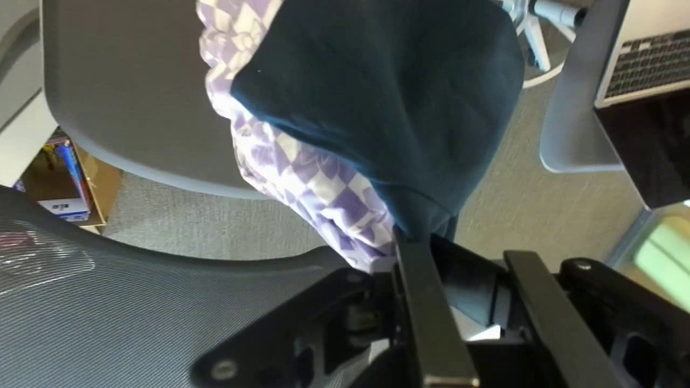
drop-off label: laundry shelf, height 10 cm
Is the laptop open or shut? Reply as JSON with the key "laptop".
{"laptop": "open"}

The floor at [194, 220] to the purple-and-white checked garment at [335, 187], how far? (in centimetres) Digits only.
162.8

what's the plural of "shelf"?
shelves

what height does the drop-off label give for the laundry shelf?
10 cm

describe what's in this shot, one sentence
A black gripper is at a navy cloth and a purple-and-white checked one over a carpeted floor, with grey chairs and a laptop around them.

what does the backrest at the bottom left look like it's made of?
It looks like a dark woven mesh fabric.

